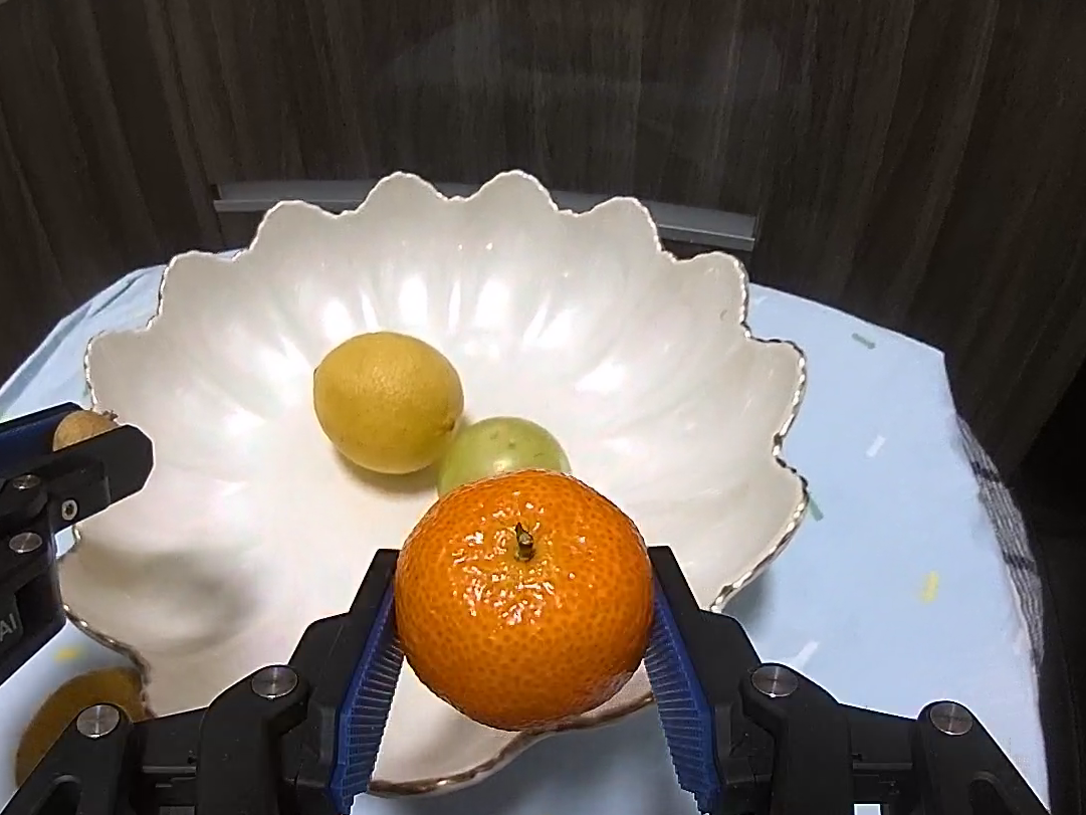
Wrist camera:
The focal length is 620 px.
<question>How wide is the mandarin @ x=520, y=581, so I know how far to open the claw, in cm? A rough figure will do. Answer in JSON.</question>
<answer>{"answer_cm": 4}</answer>
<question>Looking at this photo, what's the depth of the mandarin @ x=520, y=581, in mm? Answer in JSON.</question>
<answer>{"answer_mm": 90}</answer>
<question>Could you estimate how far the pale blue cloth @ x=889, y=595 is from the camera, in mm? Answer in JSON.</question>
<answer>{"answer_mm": 204}</answer>
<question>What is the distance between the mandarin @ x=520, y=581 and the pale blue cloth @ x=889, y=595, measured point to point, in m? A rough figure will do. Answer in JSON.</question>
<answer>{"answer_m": 0.19}</answer>
